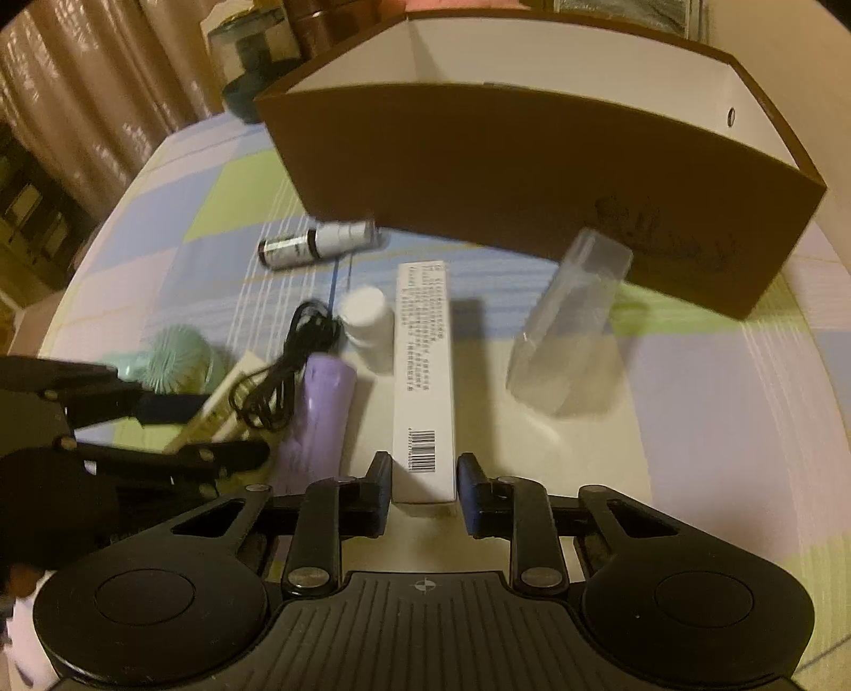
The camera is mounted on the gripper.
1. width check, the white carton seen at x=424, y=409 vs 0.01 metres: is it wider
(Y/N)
Y.
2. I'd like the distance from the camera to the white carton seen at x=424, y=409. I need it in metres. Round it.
Approx. 0.14 metres.
